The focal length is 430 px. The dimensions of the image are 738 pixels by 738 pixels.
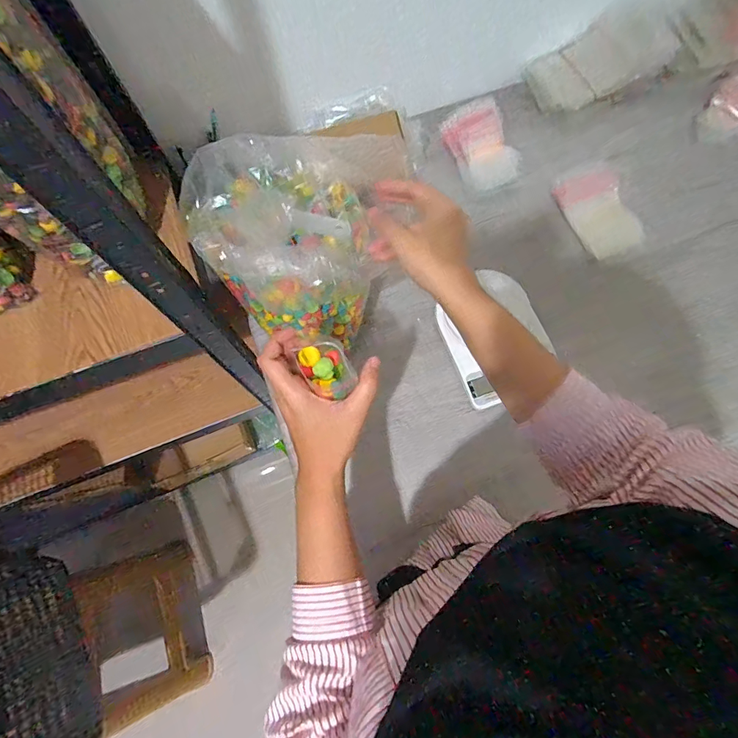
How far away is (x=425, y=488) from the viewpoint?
0.53m

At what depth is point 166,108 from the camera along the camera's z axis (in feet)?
1.91

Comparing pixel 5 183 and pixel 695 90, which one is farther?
pixel 695 90

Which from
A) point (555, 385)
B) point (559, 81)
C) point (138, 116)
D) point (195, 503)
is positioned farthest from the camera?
point (195, 503)

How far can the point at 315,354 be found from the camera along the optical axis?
34.8 cm

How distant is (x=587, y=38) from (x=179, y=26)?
0.63 meters

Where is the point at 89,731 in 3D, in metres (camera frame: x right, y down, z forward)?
(-0.471, 0.612, 0.719)

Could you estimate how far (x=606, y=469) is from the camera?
31.4 cm

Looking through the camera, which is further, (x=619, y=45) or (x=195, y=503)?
(x=195, y=503)

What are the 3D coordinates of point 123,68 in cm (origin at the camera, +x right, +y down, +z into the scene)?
(-30.9, -37.8, 53.6)

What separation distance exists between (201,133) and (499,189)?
1.507ft

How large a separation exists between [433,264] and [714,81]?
71.5 cm

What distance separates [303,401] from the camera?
1.113ft

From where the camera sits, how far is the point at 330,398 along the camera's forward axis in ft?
1.12

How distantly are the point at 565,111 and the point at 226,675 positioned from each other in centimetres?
156.7

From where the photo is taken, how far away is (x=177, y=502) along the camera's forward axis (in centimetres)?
130.6

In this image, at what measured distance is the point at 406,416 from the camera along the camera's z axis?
571 millimetres

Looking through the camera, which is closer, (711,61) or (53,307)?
(53,307)

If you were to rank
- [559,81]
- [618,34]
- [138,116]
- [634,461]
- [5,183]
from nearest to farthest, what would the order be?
[634,461] → [5,183] → [138,116] → [618,34] → [559,81]

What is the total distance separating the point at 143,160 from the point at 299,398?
1.394 ft

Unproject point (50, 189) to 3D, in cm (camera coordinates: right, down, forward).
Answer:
(-33.1, -18.7, 44.4)

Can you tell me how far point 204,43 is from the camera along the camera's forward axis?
1.754 ft

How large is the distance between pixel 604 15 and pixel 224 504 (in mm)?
1483
